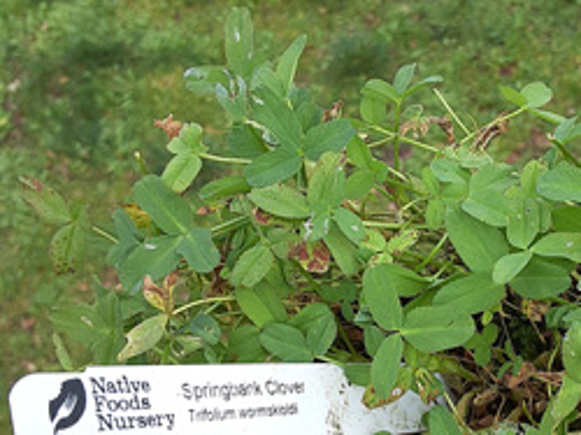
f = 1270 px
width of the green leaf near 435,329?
roughly 12 millimetres
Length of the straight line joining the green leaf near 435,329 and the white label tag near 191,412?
roughly 66 millimetres
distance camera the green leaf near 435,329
roughly 327 millimetres
